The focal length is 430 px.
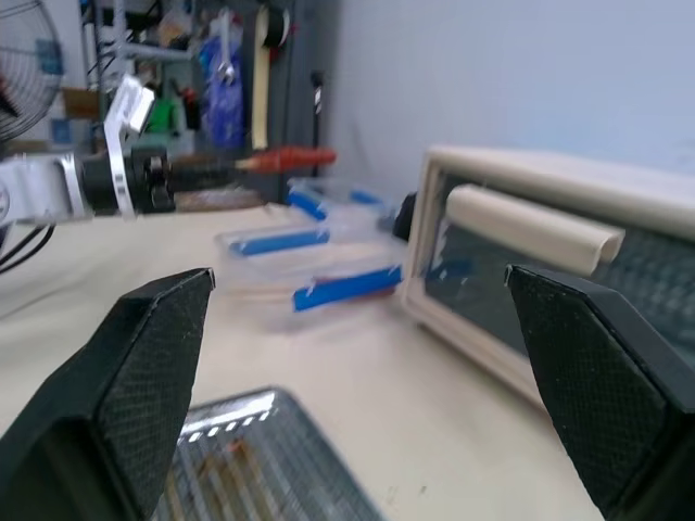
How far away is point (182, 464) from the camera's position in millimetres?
269

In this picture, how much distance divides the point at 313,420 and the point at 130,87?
33.0 centimetres

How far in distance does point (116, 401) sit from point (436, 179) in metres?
0.397

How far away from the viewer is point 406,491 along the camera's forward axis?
0.901 feet

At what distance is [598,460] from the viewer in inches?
2.67

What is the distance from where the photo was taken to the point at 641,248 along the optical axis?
10.78 inches

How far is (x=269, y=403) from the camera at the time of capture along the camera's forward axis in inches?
12.81

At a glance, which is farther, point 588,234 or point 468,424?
point 468,424

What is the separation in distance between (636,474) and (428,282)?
39.2 cm

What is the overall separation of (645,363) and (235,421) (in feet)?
0.958

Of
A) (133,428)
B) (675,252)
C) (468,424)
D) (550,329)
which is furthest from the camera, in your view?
(468,424)

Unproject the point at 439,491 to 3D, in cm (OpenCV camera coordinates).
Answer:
(6.4, 15.2, 27.9)

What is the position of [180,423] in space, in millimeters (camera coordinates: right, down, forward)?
(-30, 31, 79)

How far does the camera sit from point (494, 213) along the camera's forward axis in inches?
12.75

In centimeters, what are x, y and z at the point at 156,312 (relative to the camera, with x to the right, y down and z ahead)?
(-3.1, 0.9, 7.2)

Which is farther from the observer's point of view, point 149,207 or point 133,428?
point 149,207

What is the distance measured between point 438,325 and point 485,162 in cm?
16.2

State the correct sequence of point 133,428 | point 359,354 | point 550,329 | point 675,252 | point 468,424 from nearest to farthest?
point 133,428
point 550,329
point 675,252
point 468,424
point 359,354

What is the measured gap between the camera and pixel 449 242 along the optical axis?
16.77 inches

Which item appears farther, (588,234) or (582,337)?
(588,234)

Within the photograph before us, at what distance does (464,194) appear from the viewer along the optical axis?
0.347 meters

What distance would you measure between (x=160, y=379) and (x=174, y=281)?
0.91 inches

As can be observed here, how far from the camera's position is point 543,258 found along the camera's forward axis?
11.59 inches
